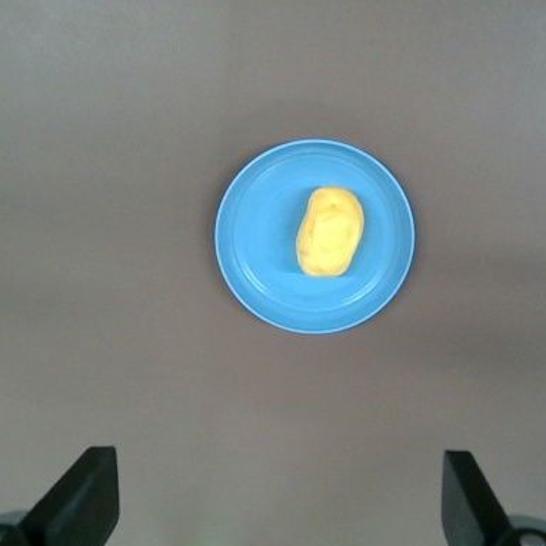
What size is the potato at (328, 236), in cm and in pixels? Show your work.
True size ≈ 8.6 cm
Edge pixels: (316, 275), (344, 190)
Size in pixels = √((344 − 316)² + (275 − 190)²) = 89 px
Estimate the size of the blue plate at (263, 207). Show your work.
True size ≈ 19.7 cm
Edge pixels: (216, 237), (413, 237)
Size in pixels = 413 − 216 = 197 px
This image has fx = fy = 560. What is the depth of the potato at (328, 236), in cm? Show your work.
Distance from the camera = focal length × true size ÷ size in pixels = 560 × 8.6 ÷ 89 = 54.1 cm
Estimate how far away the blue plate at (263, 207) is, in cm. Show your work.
Distance from the camera = focal length × true size ÷ size in pixels = 560 × 19.7 ÷ 197 = 56.0 cm
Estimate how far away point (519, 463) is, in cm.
64.3
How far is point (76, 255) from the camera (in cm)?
57.3
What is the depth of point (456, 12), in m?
0.52
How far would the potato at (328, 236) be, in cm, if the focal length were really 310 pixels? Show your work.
Distance from the camera = focal length × true size ÷ size in pixels = 310 × 8.6 ÷ 89 = 30.0 cm
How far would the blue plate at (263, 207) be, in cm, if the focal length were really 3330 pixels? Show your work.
Distance from the camera = focal length × true size ÷ size in pixels = 3330 × 19.7 ÷ 197 = 333.0 cm
